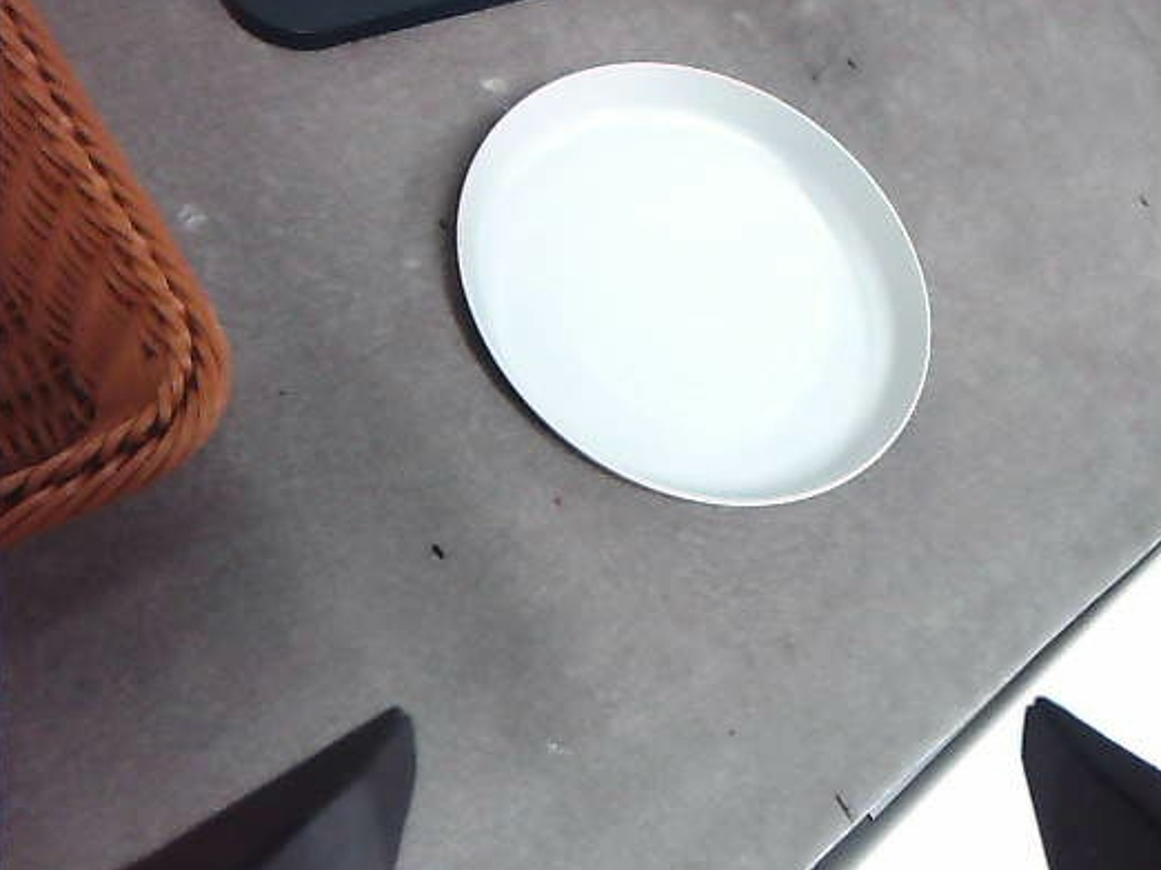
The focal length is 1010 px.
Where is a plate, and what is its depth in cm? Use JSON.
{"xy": [689, 278], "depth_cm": 39.2}
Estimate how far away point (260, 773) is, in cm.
28.5
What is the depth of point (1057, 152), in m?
0.503
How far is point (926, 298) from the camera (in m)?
0.417
